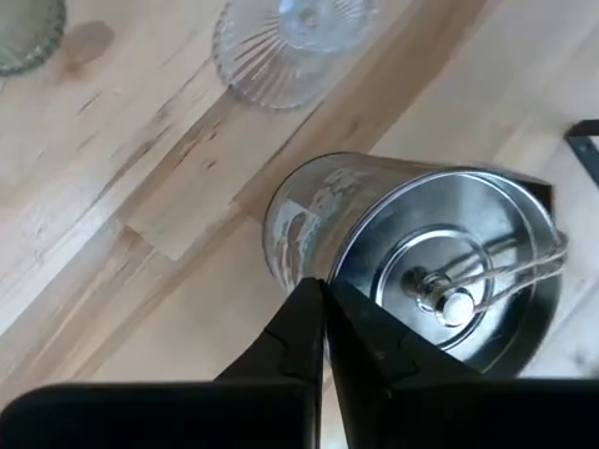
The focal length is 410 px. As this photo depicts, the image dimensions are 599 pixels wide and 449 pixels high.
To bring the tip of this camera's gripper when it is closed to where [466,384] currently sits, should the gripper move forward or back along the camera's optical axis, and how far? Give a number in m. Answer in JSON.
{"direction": "back", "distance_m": 0.070}

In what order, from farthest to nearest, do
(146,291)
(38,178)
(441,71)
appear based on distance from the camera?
1. (441,71)
2. (146,291)
3. (38,178)

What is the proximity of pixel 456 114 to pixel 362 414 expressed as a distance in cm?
24.7

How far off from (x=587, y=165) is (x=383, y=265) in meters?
0.284

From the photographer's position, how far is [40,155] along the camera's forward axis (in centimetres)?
20.6

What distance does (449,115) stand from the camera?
0.271 meters

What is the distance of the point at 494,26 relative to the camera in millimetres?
269

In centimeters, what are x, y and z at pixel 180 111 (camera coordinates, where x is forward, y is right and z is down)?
(22.2, -6.7, -6.3)

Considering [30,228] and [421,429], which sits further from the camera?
[30,228]

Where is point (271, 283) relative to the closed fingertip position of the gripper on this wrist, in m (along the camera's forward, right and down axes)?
(0.147, -0.026, 0.019)

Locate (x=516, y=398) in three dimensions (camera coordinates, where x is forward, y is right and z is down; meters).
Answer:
(0.034, 0.019, 0.015)

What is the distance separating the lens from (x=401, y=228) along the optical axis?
4.48 inches

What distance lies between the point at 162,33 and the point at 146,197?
0.090m

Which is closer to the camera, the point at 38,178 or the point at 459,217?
the point at 459,217

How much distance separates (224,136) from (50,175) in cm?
9.5

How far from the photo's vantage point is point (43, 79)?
200mm

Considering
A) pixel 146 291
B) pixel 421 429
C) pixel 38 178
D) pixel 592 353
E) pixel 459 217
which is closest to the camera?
pixel 421 429

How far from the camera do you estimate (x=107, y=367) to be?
0.235 meters

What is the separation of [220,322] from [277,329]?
0.617 ft

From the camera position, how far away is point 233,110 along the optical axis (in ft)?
0.755

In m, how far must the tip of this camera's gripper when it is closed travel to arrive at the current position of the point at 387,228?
0.025

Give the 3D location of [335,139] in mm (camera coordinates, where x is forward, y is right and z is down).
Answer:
(251, 22, -53)

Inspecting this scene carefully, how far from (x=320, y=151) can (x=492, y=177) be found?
0.146 metres

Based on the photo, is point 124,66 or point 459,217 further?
point 124,66

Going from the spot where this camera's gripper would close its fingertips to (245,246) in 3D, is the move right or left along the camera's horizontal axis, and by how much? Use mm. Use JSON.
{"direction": "left", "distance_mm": 41}

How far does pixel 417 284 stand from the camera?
0.118 metres

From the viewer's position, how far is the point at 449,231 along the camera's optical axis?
0.387 feet
